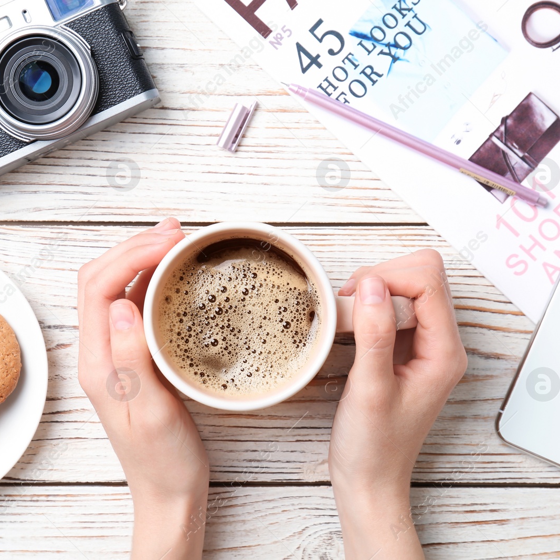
| the pen cap near x=235, y=126 width across | 0.011 m |
| the white ceramic cup near x=315, y=274 width, estimated | 0.076 m |
| the pink pen near x=420, y=145 estimated length | 0.157 m |
